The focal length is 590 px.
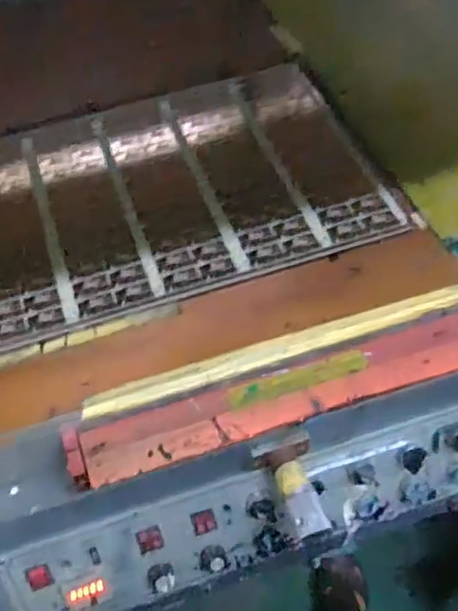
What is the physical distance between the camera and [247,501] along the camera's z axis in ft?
2.003

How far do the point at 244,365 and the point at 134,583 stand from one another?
0.293m

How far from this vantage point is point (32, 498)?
0.527m

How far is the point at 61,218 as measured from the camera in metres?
0.622

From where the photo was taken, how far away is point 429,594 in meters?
1.209

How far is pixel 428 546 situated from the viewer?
4.036ft

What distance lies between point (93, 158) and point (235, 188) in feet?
0.555

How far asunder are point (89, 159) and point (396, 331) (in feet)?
1.275

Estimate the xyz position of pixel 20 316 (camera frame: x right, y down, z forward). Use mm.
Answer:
(-197, 11, 548)

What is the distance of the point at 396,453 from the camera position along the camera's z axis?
0.639 meters

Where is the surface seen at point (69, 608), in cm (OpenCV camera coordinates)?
(-16.8, 31.8, 58.5)

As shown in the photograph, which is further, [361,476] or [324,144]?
[324,144]

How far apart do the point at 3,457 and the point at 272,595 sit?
3.287ft

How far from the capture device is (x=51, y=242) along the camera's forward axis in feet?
1.980

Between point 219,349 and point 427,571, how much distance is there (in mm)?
961

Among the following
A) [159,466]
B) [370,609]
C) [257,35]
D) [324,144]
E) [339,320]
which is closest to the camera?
[159,466]

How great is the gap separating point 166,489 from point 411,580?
872mm

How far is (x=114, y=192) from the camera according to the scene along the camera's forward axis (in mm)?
644

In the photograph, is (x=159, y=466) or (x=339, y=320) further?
(x=339, y=320)

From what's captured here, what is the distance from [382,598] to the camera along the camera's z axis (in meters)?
1.241

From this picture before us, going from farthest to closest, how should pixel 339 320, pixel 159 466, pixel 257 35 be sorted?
pixel 257 35 > pixel 339 320 > pixel 159 466

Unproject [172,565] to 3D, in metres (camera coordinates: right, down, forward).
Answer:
(-0.061, 0.280, 0.611)

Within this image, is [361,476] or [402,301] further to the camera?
[361,476]
